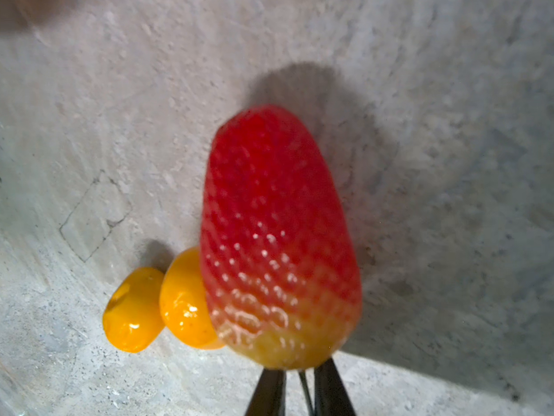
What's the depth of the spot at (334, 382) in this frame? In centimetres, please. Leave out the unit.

8.0

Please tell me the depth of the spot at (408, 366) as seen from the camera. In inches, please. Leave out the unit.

3.6

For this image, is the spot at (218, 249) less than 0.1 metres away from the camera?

Yep.

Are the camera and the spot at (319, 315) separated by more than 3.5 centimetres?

Yep.

